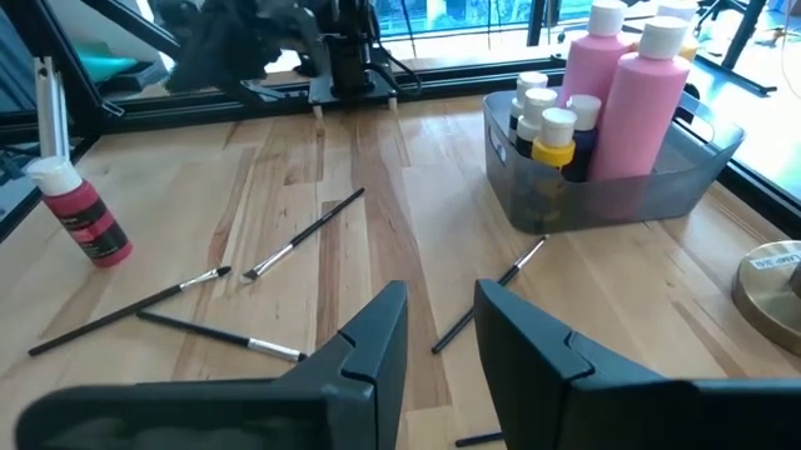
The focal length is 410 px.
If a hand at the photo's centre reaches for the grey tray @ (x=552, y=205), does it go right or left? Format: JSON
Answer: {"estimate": "right"}
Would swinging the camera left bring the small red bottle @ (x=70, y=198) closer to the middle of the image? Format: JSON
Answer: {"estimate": "yes"}
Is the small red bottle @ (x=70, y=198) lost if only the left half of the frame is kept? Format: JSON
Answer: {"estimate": "no"}
